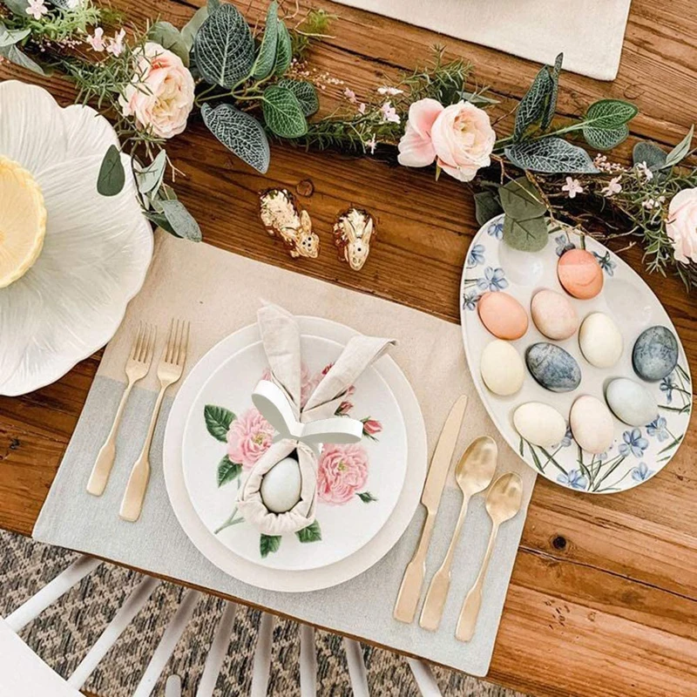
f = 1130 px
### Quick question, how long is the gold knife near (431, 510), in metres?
0.244 metres.

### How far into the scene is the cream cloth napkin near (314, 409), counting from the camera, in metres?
1.124 metres.

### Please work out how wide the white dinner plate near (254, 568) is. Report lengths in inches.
11.0 inches.

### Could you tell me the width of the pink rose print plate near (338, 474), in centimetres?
22.9 centimetres.

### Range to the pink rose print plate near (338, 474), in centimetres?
115.0 centimetres.

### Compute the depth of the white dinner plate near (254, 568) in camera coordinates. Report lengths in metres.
1.136 metres.

